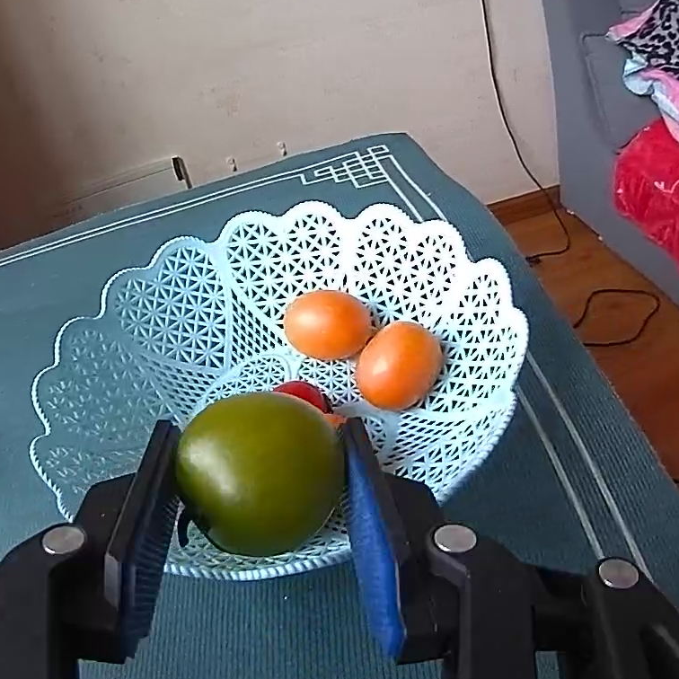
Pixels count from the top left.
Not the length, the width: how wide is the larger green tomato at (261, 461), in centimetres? 3.4 cm
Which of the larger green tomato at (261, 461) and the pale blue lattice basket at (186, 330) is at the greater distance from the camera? the pale blue lattice basket
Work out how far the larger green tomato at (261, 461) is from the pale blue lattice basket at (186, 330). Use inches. 8.5 in
